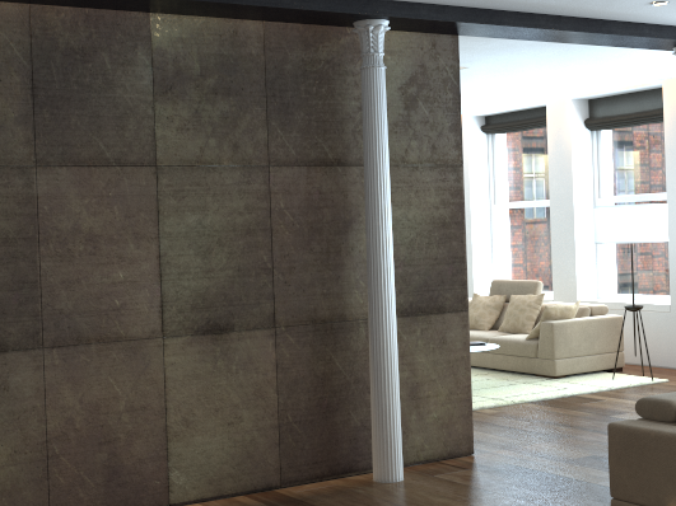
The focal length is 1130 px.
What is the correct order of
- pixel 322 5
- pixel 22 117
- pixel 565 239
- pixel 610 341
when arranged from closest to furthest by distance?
pixel 22 117 → pixel 322 5 → pixel 610 341 → pixel 565 239

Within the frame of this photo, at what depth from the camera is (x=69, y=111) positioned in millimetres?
6274

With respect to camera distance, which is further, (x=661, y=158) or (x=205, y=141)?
(x=661, y=158)

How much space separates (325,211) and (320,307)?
0.61 meters

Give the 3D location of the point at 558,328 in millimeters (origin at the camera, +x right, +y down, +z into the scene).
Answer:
(2199, 756, 11350)

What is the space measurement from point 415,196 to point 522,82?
4.15 meters

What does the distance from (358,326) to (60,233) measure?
81.8 inches

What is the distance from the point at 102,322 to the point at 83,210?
25.3 inches

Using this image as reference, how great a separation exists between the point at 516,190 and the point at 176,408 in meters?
8.59

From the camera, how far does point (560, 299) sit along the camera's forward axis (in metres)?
13.3

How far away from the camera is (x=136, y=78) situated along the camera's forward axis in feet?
21.3

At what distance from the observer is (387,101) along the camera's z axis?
7456 millimetres

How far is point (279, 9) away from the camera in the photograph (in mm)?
6573

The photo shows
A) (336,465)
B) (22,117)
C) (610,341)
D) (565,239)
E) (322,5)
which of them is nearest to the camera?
(22,117)

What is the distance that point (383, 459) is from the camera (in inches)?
279

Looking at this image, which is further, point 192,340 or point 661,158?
point 661,158

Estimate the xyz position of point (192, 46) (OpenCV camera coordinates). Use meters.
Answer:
(-0.86, -1.23, 6.69)

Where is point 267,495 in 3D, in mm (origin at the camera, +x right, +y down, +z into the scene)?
(-425, 1469, 6854)

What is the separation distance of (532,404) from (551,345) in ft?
5.07

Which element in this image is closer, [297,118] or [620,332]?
[297,118]

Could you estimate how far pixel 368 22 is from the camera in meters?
7.01

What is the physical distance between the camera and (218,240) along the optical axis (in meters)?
6.78

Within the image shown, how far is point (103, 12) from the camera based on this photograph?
6.39 metres
